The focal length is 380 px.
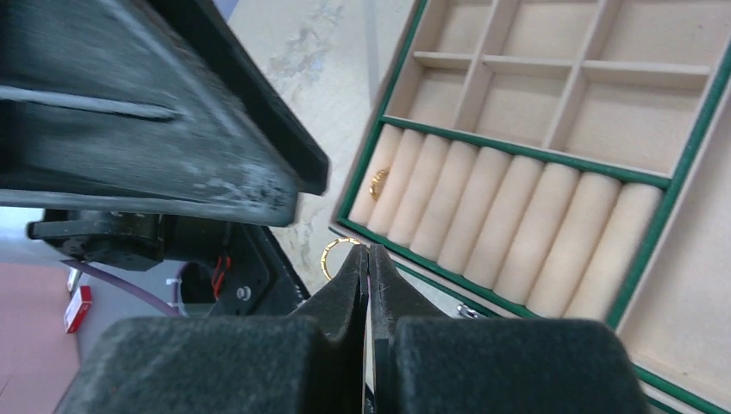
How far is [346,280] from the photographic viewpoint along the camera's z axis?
103 millimetres

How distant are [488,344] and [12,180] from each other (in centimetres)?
10.8

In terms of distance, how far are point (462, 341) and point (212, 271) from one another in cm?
39.8

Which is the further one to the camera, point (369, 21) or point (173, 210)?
point (369, 21)

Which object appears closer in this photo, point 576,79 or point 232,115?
point 232,115

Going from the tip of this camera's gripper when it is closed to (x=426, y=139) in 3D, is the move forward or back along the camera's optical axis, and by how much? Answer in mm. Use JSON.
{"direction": "forward", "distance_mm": 55}

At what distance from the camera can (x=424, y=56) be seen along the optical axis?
21.6 centimetres

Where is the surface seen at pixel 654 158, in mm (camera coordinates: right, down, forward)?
(114, -22, 149)

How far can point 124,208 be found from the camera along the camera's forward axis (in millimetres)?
88

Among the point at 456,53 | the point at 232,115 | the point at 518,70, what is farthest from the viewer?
the point at 456,53

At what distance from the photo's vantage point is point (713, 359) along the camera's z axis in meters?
0.130

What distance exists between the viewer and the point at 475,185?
0.181m

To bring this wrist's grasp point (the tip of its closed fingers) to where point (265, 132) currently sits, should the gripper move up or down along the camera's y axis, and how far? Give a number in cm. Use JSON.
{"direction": "up", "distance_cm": 4.1}

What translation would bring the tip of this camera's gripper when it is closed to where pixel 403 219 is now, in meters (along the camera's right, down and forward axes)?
(0.019, -0.012, 0.053)

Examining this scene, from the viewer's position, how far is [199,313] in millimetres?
412

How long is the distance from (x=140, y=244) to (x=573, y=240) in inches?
11.98

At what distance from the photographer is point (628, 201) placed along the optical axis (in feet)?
0.463

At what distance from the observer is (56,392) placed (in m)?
0.541

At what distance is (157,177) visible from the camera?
90mm

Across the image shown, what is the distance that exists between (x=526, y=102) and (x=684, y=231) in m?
0.089

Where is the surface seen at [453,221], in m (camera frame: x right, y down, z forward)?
(0.040, 0.004, 0.186)

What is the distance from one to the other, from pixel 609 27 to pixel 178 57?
0.178 m

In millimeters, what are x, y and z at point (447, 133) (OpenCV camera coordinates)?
(39, -41, 193)

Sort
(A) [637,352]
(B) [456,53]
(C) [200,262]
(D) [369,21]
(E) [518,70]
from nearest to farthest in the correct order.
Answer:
(A) [637,352]
(E) [518,70]
(B) [456,53]
(D) [369,21]
(C) [200,262]

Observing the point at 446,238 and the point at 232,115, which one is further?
the point at 446,238

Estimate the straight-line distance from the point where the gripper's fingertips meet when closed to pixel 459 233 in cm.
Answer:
5.5

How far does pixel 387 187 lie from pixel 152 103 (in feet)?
0.466
